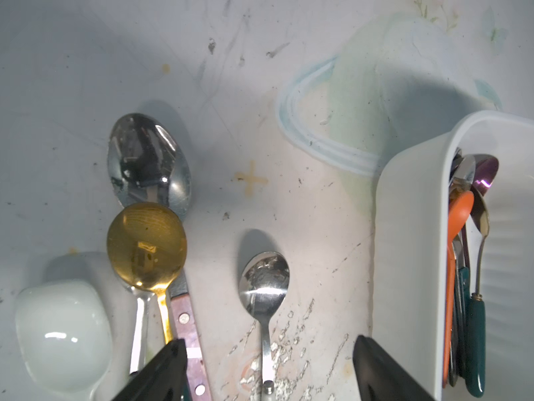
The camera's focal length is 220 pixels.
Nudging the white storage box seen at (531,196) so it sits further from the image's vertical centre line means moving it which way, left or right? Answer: Right.
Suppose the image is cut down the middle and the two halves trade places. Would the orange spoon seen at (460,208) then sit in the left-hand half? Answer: Yes.
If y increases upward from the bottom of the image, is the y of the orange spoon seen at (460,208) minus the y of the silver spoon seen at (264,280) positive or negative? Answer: Positive.
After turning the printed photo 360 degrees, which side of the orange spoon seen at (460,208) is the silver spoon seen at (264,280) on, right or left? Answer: Left.
